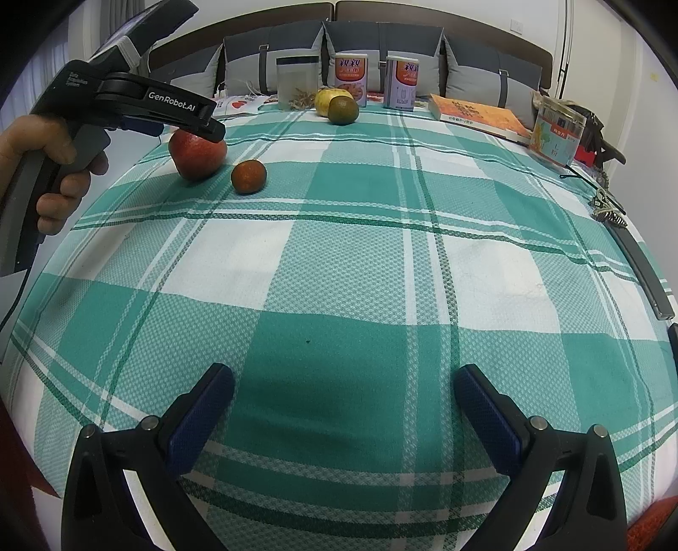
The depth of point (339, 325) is 0.125 m.
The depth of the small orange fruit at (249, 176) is 0.190 m.
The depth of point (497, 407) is 0.071 m.
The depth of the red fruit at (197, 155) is 0.195 m.
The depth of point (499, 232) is 0.174 m.
